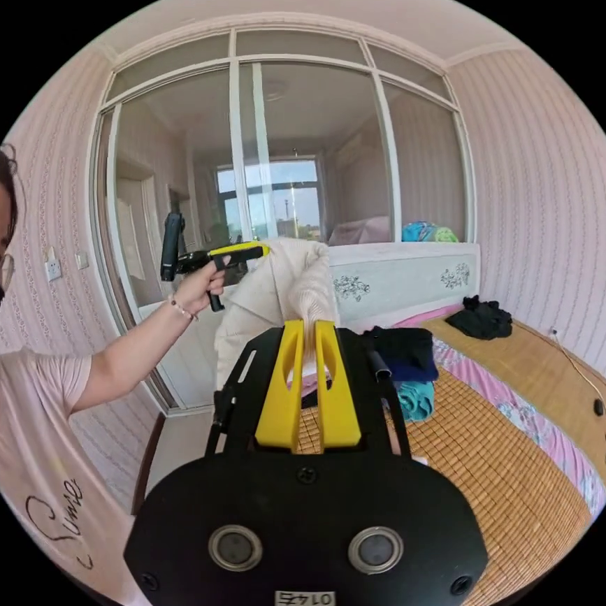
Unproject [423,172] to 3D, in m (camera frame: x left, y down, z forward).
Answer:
(-0.967, -1.101, 1.242)

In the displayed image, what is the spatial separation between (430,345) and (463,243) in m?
1.323

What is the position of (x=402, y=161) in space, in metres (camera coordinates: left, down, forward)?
(-0.746, -1.107, 1.177)

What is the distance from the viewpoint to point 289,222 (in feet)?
3.982

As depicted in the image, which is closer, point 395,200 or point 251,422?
point 251,422

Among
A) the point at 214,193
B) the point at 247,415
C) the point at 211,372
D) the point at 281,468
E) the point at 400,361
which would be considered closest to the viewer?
the point at 281,468

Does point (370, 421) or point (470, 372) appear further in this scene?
point (470, 372)

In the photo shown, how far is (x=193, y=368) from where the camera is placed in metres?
1.317

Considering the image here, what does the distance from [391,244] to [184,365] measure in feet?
5.745

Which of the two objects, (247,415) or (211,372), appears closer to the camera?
(247,415)

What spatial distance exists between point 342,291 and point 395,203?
727 mm

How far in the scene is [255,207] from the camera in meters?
1.102

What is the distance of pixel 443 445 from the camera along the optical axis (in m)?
0.492

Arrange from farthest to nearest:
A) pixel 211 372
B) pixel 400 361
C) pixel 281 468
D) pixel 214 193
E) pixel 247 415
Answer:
pixel 211 372 > pixel 214 193 > pixel 400 361 > pixel 247 415 > pixel 281 468

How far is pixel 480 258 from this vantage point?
1.376m

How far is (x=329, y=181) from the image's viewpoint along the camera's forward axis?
118.6 centimetres

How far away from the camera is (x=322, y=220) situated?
4.122 ft

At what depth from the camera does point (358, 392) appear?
7.0 cm

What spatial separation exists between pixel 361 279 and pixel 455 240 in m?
1.090

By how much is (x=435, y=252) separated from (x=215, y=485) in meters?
1.710

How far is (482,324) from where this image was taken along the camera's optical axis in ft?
3.499

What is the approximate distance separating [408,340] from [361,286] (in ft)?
2.029

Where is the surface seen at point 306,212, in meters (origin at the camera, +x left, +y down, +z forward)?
(-0.020, -0.595, 1.221)
